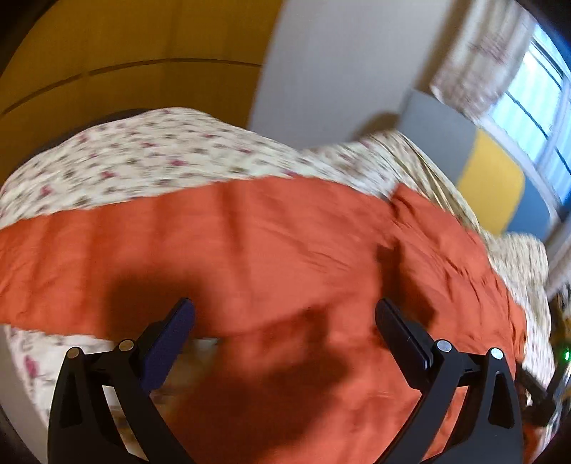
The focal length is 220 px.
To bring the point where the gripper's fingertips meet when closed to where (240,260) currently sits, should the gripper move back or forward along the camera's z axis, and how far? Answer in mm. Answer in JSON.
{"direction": "forward", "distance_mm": 44}

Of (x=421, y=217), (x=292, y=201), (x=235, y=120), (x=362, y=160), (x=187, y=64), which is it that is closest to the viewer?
(x=292, y=201)

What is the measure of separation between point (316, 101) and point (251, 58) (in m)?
0.516

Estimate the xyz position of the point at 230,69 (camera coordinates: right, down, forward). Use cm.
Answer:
(-31.8, -98.6, 97.0)

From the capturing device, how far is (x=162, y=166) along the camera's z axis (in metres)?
0.327

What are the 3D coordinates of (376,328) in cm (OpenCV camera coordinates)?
(7.8, 7.7, 16.7)

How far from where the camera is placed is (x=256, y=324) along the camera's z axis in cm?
14.8

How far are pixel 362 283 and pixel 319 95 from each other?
1.351 m

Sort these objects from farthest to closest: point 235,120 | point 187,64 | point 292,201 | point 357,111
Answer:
1. point 235,120
2. point 357,111
3. point 187,64
4. point 292,201

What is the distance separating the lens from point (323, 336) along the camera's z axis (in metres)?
0.155

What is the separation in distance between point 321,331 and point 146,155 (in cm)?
41.4

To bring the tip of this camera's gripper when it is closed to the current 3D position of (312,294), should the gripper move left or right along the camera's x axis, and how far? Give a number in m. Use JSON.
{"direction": "right", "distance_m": 0.022}

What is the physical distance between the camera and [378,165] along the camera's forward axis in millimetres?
602

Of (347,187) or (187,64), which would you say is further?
(187,64)

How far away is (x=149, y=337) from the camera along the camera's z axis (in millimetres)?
70

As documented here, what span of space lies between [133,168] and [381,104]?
4.116 ft

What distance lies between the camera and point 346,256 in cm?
21.7

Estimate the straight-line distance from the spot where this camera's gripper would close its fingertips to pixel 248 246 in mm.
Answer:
67

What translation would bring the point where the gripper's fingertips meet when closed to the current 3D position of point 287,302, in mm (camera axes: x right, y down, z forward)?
(1, 13, 32)

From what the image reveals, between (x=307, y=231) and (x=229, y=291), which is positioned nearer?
(x=229, y=291)

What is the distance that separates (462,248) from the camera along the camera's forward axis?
0.291 meters

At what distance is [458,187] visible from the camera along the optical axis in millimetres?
745

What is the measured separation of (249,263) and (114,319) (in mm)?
122

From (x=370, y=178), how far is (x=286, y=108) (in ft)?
3.579

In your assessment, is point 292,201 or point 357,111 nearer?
point 292,201

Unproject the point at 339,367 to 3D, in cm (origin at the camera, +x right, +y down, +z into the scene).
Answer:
(3.9, 9.3, 13.8)

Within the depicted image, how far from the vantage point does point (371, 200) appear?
1.038 ft
